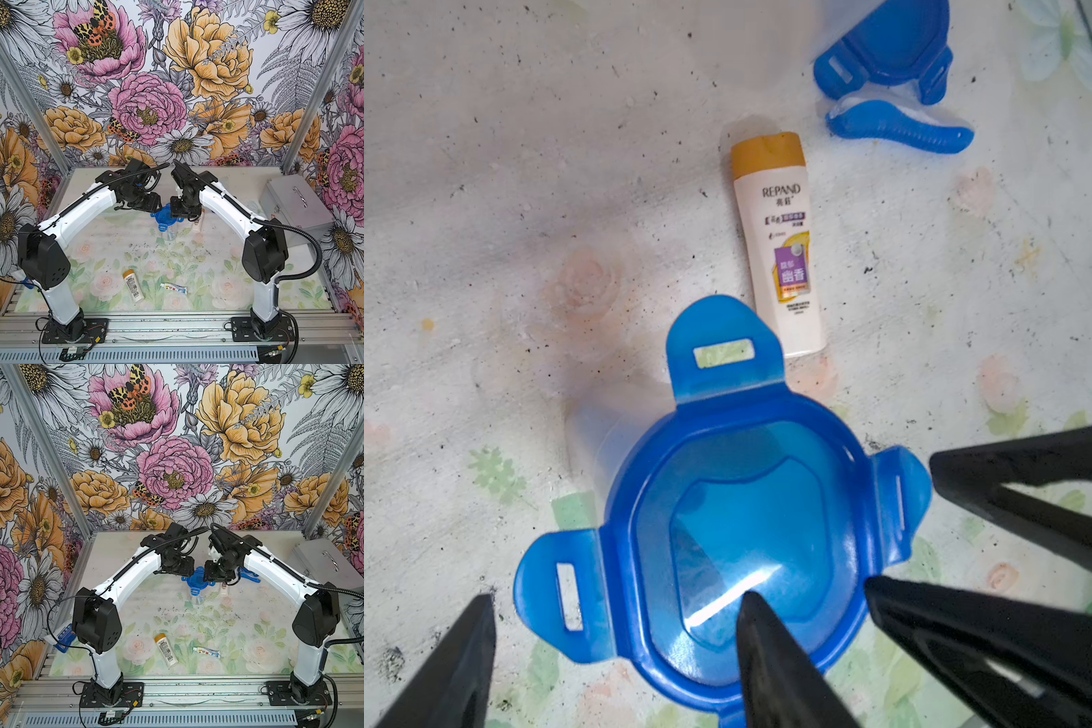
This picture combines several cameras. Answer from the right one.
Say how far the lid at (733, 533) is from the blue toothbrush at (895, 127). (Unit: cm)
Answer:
28.5 cm
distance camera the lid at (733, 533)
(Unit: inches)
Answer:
5.0 in
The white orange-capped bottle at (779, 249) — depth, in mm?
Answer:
274 mm
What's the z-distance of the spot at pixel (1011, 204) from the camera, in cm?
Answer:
38.9 cm
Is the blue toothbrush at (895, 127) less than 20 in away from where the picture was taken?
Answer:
yes
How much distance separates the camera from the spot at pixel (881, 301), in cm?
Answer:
34.0 cm
